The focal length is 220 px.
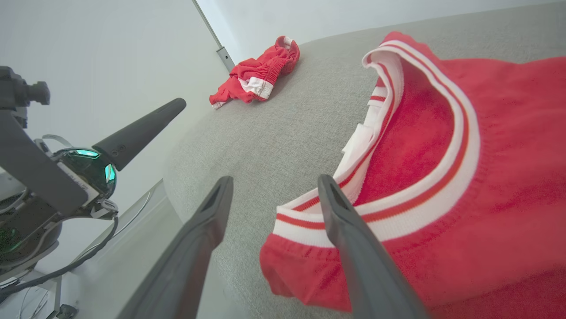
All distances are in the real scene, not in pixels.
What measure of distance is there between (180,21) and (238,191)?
38.85 inches

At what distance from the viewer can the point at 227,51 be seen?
103.3cm

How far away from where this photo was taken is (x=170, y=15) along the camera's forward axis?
2.799ft

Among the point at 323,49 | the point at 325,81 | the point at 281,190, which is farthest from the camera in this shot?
the point at 323,49

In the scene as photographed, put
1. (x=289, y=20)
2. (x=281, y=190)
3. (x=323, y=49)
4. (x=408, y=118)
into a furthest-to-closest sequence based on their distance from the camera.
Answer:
(x=289, y=20) > (x=323, y=49) > (x=281, y=190) > (x=408, y=118)

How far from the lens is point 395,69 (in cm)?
15.0

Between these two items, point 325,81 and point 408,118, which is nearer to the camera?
point 408,118

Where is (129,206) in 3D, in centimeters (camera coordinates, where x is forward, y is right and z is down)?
(92.3, -67.2, 14.2)

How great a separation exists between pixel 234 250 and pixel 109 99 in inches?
37.13

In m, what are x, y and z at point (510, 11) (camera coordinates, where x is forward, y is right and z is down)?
(0.215, 0.248, -0.176)

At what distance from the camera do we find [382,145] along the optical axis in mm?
143

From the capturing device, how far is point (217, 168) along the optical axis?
0.30m

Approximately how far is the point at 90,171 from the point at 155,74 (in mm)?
910

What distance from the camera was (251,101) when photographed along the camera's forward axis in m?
0.37

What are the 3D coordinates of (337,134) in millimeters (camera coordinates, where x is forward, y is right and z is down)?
(207, 52, -38)

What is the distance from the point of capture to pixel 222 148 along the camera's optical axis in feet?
1.07

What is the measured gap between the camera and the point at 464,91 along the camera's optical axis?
4.60 inches

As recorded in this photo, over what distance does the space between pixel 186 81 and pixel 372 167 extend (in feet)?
3.41

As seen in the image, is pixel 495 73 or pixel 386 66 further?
pixel 386 66

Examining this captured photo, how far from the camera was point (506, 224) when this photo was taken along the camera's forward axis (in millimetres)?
85

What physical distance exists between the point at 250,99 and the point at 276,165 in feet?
0.52

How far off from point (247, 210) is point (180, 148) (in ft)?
0.97

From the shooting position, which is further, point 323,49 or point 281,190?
point 323,49
